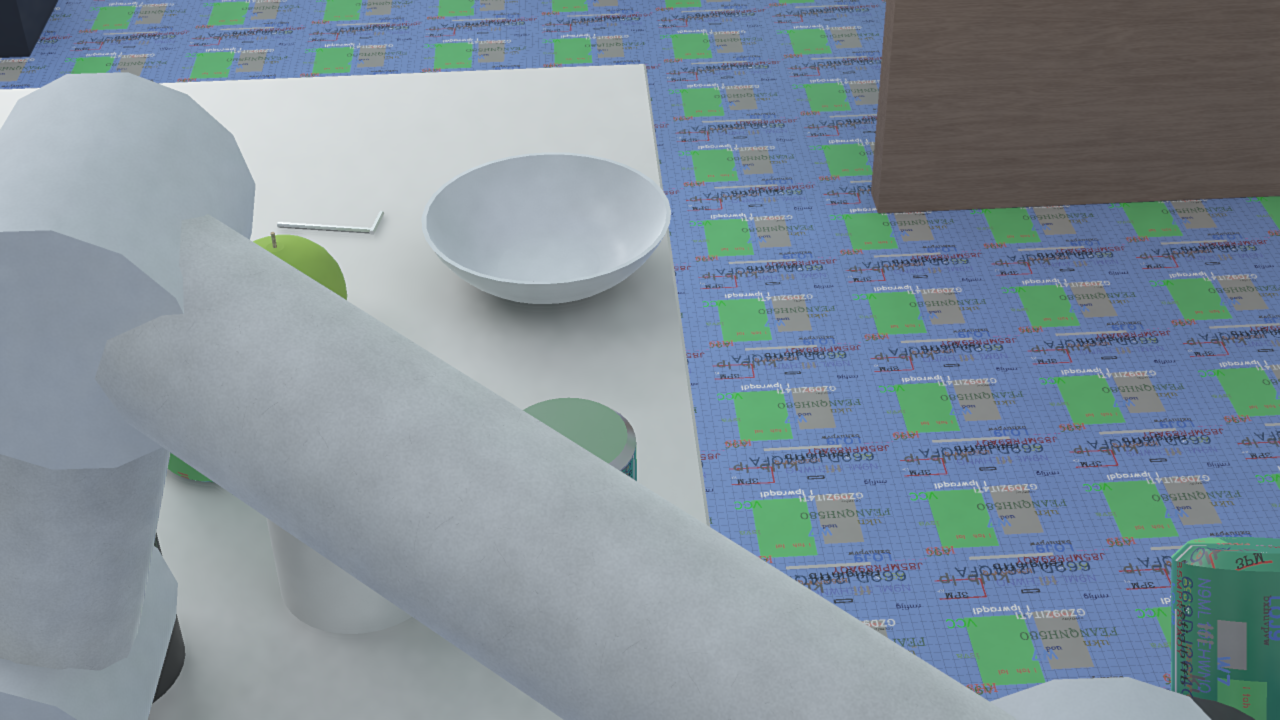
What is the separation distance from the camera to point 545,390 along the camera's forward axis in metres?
1.014

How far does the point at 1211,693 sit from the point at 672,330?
48.9 centimetres

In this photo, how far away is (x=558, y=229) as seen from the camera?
1.151 meters

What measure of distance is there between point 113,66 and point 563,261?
7.887ft

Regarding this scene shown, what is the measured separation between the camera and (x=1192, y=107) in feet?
8.859

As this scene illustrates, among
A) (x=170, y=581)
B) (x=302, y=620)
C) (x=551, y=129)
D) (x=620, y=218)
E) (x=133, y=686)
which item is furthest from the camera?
(x=551, y=129)

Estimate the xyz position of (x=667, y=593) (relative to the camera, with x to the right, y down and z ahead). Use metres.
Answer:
(0.007, 0.061, 0.435)

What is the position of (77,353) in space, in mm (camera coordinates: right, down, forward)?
(-162, -2, 483)

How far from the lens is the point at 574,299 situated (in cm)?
106.2

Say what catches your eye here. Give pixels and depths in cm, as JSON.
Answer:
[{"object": "bowl", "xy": [546, 225], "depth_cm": 115.3}]

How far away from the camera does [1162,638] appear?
201.0cm

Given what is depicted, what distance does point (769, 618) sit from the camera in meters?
0.434

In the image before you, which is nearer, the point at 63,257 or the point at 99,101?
the point at 63,257

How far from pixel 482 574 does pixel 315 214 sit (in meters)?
0.775

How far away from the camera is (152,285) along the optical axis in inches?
18.50

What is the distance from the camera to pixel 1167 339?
98.24 inches

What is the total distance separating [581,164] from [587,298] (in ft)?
0.375

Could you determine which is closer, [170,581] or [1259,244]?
[170,581]
